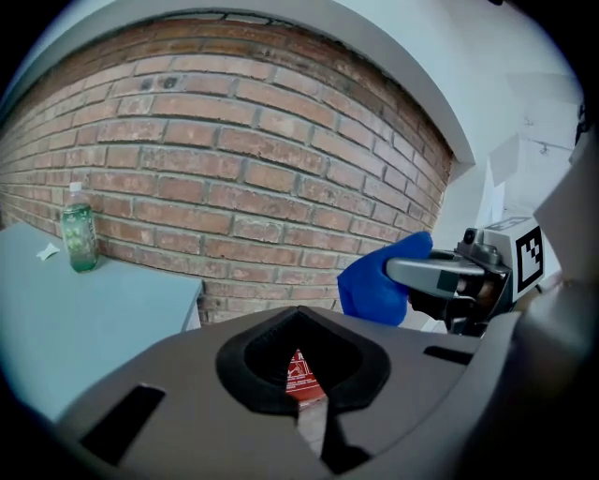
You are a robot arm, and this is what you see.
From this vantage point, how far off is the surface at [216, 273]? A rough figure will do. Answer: The camera is 320 millimetres from the surface at [216, 273].
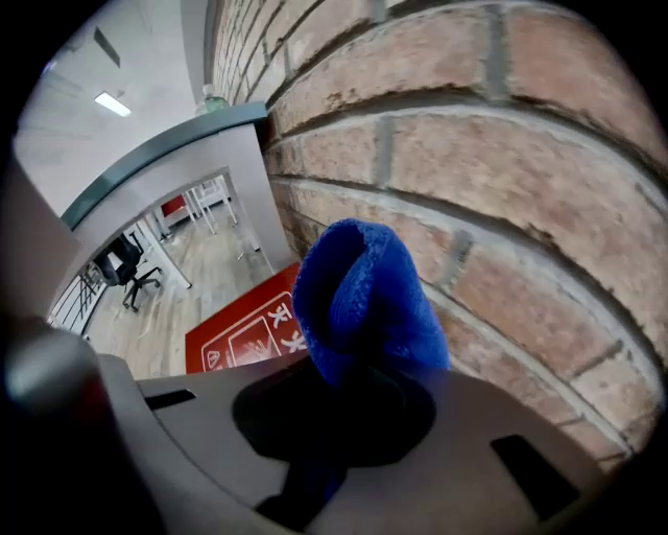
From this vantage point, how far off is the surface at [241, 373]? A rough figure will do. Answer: The camera is 60 millimetres from the surface at [241, 373].
